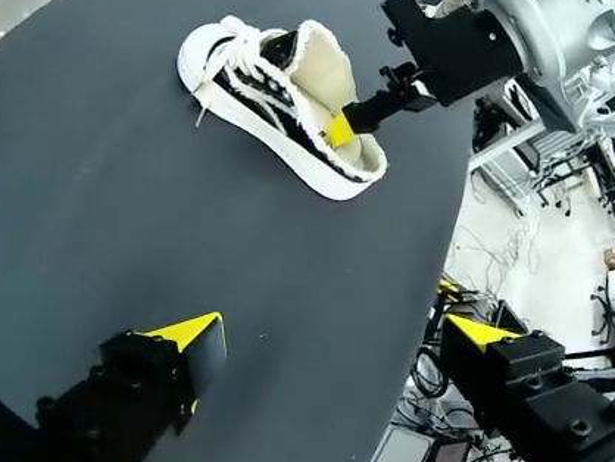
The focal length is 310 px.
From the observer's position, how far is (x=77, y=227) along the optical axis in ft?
0.741

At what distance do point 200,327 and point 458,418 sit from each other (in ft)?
4.044

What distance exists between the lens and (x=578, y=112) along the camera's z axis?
120.3cm

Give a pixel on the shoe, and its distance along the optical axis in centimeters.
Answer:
(280, 99), 25.4 centimeters

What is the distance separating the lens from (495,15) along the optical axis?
15.3 cm

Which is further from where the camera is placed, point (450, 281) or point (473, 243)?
point (473, 243)

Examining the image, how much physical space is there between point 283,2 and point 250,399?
0.543 m

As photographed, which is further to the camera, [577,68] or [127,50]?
[127,50]

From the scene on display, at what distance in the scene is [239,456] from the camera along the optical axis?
0.224 metres

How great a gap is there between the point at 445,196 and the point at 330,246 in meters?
0.200

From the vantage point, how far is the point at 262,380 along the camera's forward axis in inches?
10.01

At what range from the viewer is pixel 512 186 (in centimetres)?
161.4

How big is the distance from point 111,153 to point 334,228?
0.243m

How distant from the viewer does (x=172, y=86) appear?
296 millimetres

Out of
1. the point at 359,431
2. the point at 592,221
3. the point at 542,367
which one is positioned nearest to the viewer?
the point at 542,367

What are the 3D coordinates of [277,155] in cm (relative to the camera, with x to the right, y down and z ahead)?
(-3.3, -8.0, 32.2)

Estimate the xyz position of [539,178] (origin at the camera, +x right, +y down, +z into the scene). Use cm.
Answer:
(139.2, -29.8, 147.9)

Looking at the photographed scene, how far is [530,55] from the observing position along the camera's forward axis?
15.4 centimetres
